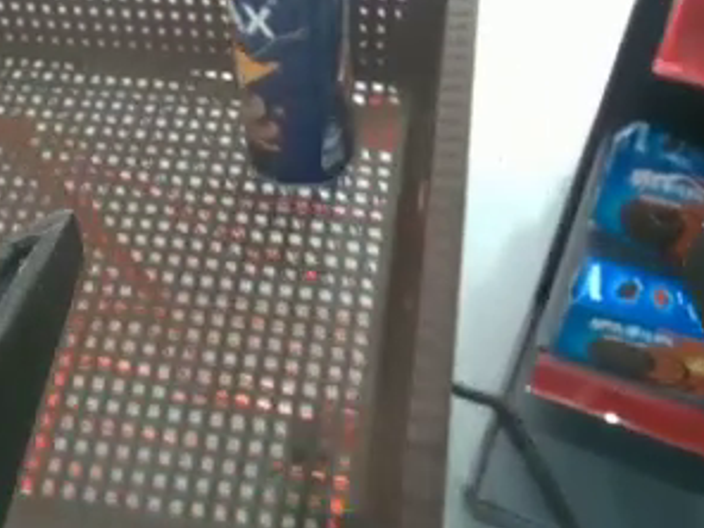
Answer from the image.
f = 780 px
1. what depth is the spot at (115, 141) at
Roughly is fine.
46 cm
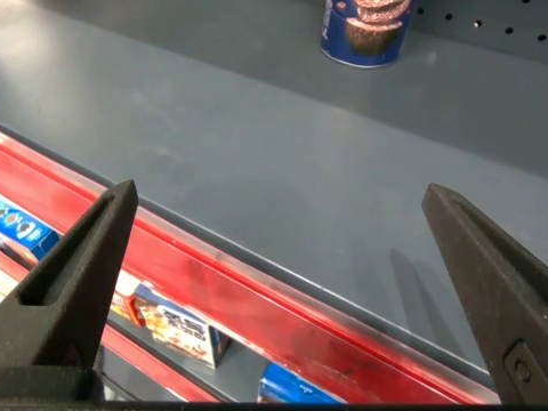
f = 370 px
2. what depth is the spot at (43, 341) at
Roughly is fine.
7 cm
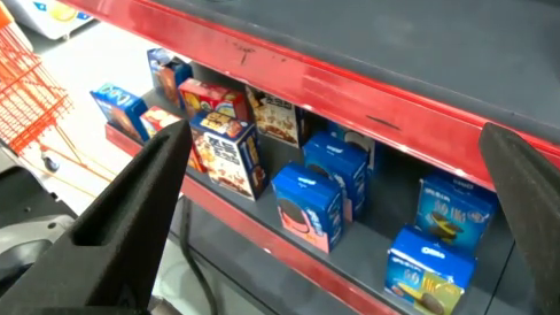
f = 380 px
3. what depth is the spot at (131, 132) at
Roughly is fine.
85 cm
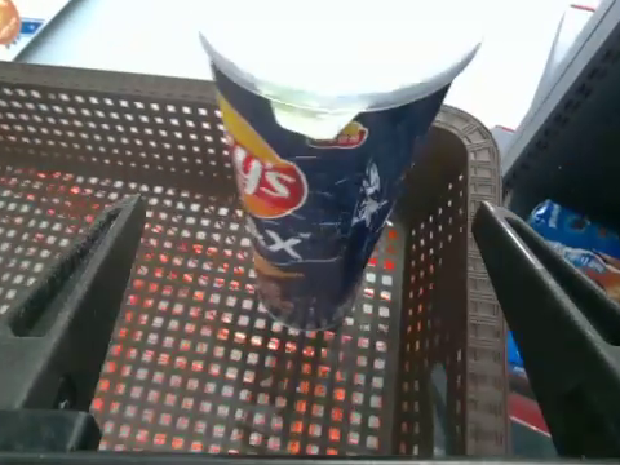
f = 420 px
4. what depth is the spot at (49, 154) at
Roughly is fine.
31 cm
